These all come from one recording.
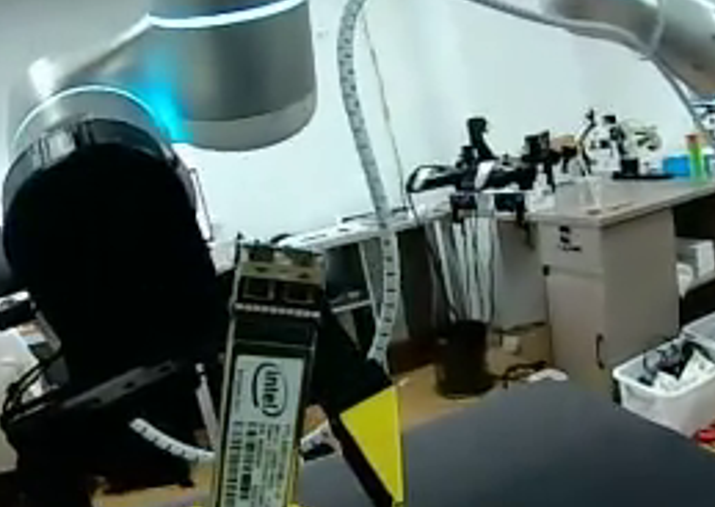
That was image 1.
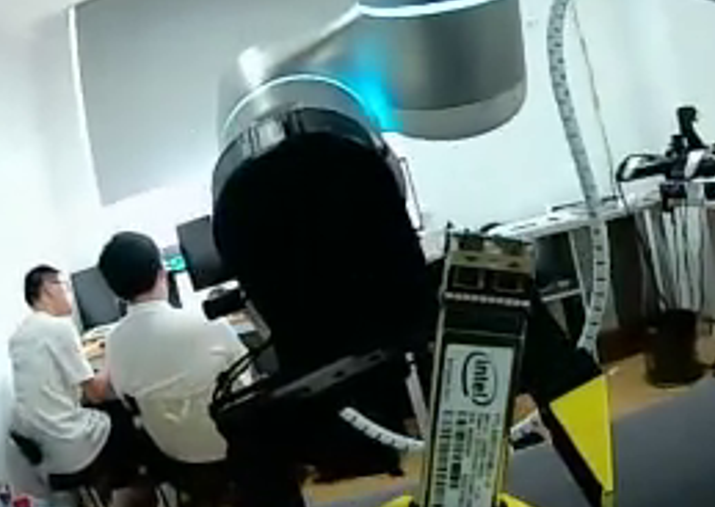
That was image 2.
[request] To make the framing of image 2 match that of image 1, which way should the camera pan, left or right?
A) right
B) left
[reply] A
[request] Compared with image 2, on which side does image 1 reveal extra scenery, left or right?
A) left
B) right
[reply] B
